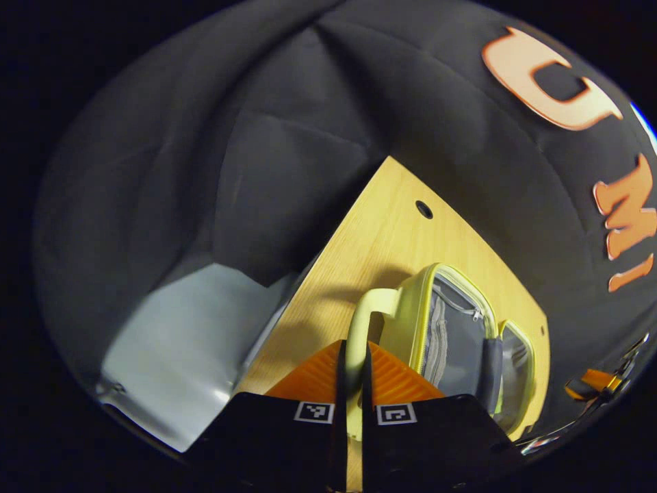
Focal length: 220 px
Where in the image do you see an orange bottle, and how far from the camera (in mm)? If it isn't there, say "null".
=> null
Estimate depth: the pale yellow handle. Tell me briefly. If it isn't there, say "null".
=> Maybe 141 mm.
